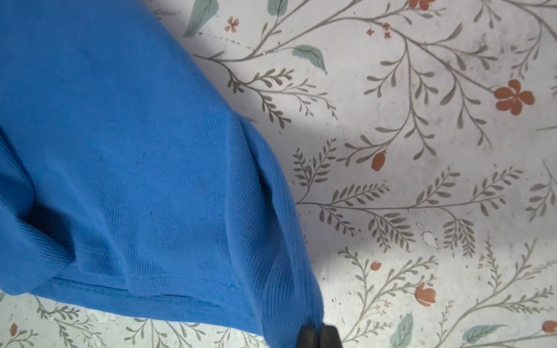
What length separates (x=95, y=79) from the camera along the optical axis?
0.707ft

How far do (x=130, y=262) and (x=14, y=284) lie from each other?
106 mm

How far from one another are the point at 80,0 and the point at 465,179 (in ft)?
0.93

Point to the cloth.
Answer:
(102, 140)

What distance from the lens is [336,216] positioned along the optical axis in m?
0.17

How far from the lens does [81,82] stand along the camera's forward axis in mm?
220

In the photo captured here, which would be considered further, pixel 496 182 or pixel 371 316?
pixel 371 316

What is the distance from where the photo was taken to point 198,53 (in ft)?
0.68

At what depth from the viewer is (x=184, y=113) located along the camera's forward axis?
0.19 metres

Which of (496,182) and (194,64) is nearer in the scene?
(496,182)

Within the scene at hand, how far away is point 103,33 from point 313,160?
0.552ft

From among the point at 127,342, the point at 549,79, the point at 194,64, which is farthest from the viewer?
the point at 127,342

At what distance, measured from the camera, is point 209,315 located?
19.4cm

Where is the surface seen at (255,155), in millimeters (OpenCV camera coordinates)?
(-12, -10, 170)

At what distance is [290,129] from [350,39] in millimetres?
65

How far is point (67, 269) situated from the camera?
232 millimetres

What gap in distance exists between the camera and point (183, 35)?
21.3 centimetres

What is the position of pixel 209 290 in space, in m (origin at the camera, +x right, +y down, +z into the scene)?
(-0.045, 0.074, 0.189)
